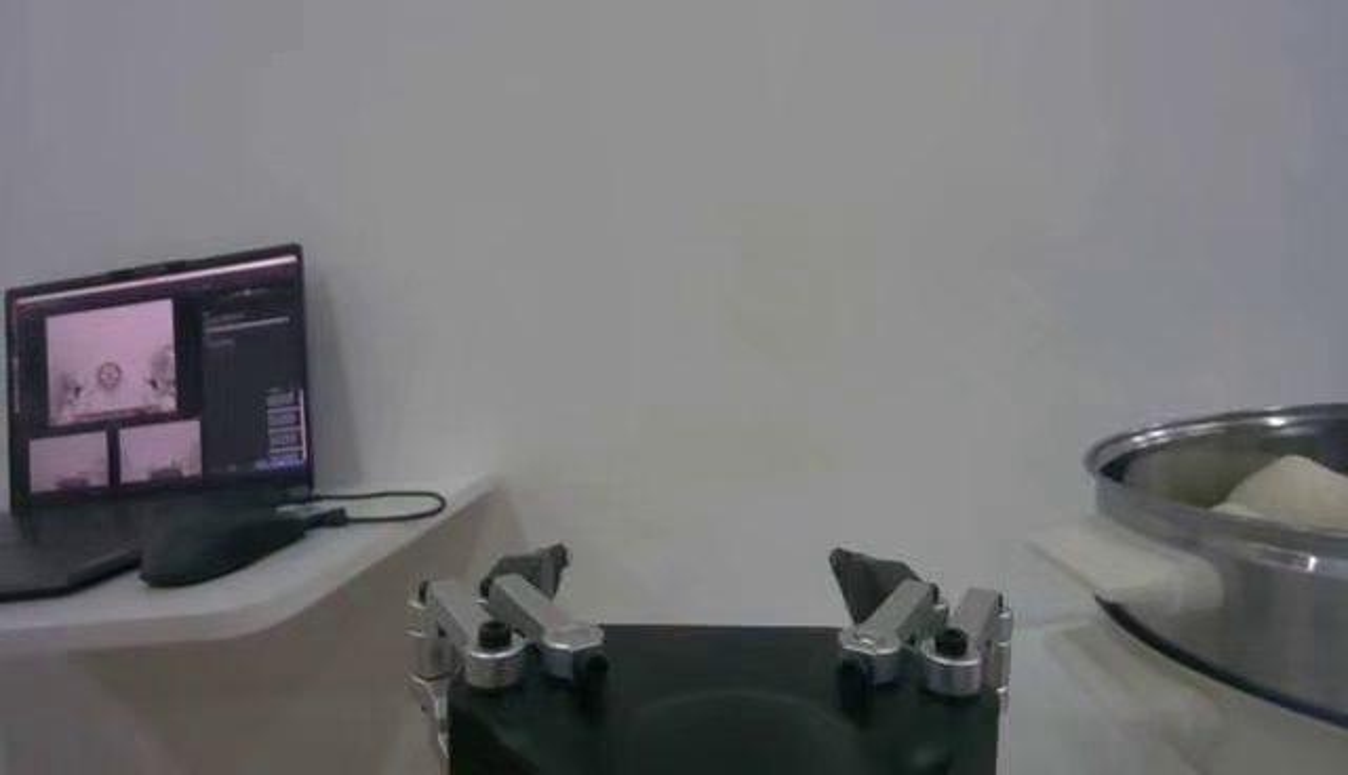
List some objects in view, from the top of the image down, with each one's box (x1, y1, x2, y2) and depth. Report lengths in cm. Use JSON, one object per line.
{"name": "black laptop", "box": [0, 244, 312, 600], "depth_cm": 73.7}
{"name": "silver metal pot", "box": [1085, 404, 1348, 727], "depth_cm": 27.9}
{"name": "black computer mouse", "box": [139, 510, 308, 588], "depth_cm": 44.2}

